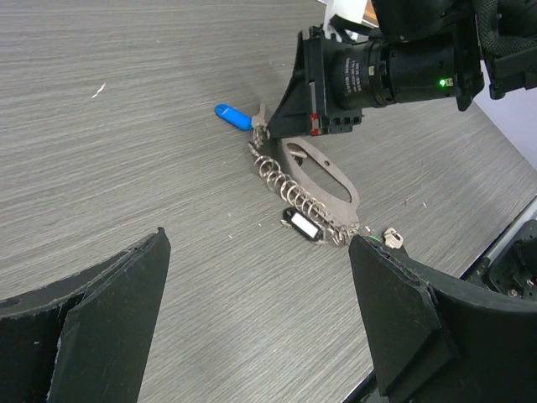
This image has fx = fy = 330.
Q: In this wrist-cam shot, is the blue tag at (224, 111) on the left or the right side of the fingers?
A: left
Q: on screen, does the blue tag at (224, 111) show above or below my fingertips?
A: above
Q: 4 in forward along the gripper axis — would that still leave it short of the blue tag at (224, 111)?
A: yes
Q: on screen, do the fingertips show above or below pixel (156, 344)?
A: above
